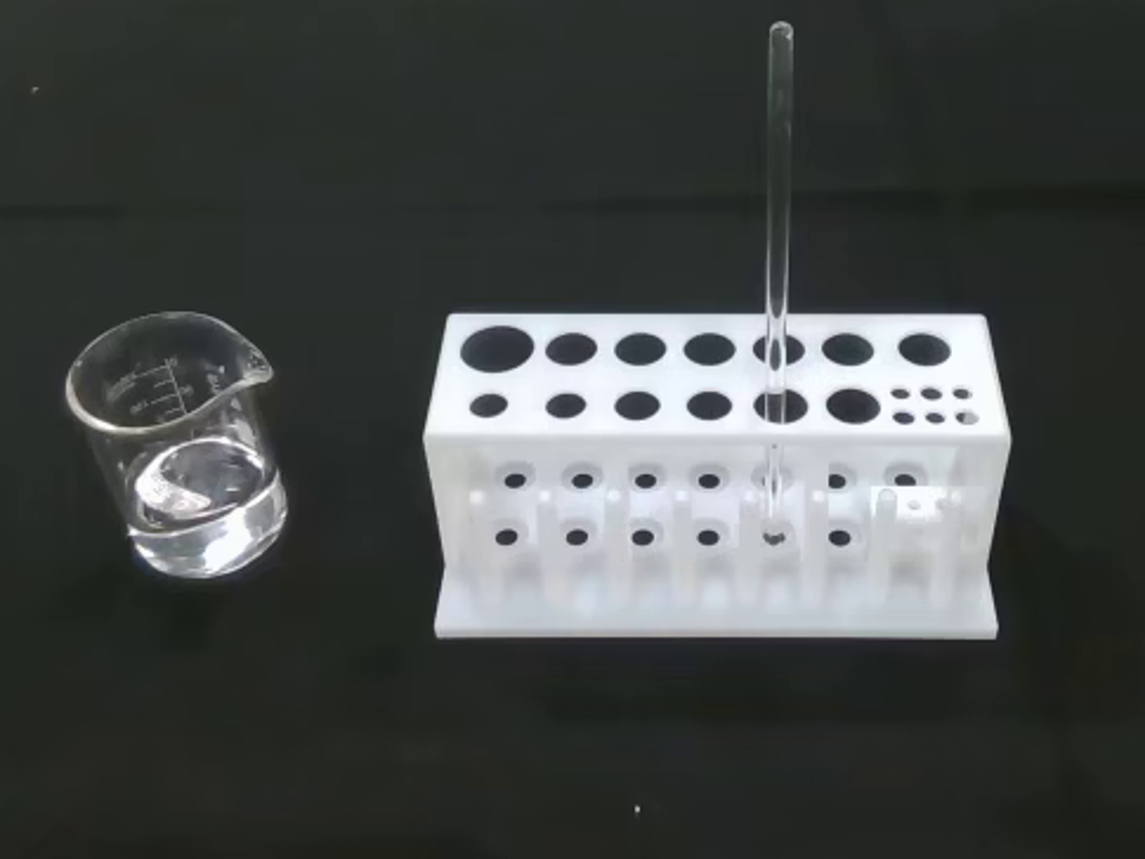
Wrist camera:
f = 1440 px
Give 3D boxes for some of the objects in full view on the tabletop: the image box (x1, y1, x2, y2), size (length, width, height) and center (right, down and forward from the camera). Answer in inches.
1. white test tube rack: [425, 314, 1010, 640]; [8.9, 3.8, 3.5]; [2.4, 0.8, 23.6] in
2. glass beaker: [66, 312, 288, 578]; [2.7, 2.6, 3.6]; [-6.3, 0.3, 24.7] in

